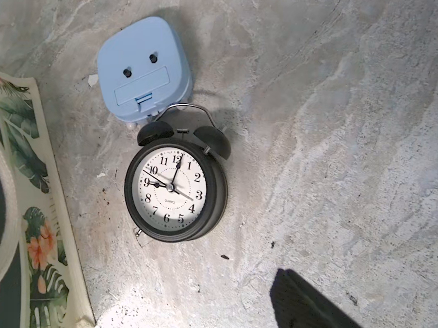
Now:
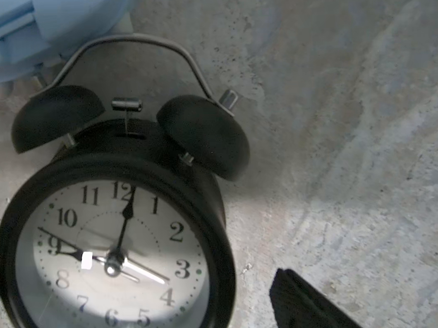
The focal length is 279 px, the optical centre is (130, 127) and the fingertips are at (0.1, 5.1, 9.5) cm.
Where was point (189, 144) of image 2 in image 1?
[204, 143]
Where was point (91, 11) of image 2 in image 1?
[170, 95]
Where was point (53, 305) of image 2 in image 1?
[143, 209]
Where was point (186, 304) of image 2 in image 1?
[199, 212]
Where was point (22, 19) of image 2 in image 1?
[147, 96]
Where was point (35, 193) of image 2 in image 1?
[142, 156]
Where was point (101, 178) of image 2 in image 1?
[169, 151]
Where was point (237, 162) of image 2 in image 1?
[225, 152]
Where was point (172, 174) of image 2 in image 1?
[199, 151]
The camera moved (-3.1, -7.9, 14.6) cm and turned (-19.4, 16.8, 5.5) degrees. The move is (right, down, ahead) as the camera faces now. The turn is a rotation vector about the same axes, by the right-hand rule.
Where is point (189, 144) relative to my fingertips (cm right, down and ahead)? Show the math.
Match in image 1: (204, 143)
Lens distortion: small
Corrected for the turn = (204, 143) rotated by (19.4, -16.8, -5.5) degrees = (118, 44)
Shift in y = 44 - 144 = -100 px
Pixels from centre = 44 - 127 = -83 px
Depth = (focal length * move down - pixels from centre * move ahead) / shift = (279 * (-7.9) - (-83) * 14.6) / (-100) = (-2204.1 - (-1211.8)) / (-100) = -992.3 / (-100) = 9.9 cm
Right of the camera = (x - centre x) * depth / focal length = (189 - 130) * 9.9 / 279 = 2.1 cm
Down from the camera = (y - centre y) * depth / focal length = (144 - 127) * 9.9 / 279 = 0.6 cm
Offset = (right, down, depth) - fingertips = (2.1, 0.6, 9.9) - (0.1, 5.1, 9.5) = (2.0, -4.5, 0.4) cm
If I closed now, would that point be between the fingertips? no
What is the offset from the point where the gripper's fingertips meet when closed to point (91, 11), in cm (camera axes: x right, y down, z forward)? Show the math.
Match in image 1: (170, 95)
Lens distortion: small
Corrected for the turn = (170, 95) rotated by (19.4, -16.8, -5.5) degrees = (78, -10)
Shift in y = -10 - 11 = -21 px
Pixels from centre = -10 - 127 = -137 px
Depth = (focal length * move down - pixels from centre * move ahead) / shift = (279 * (-7.9) - (-137) * 14.6) / (-21) = (-2204.1 - (-2000.2)) / (-21) = -203.9 / (-21) = 9.7 cm
Right of the camera ~ -1.3 cm
Down from the camera ~ -3.8 cm
Offset = (right, down, depth) - fingertips = (-1.3, -3.8, 9.7) - (0.1, 5.1, 9.5) = (-1.4, -8.9, 0.2) cm
If I closed now, would that point be between the fingertips? no
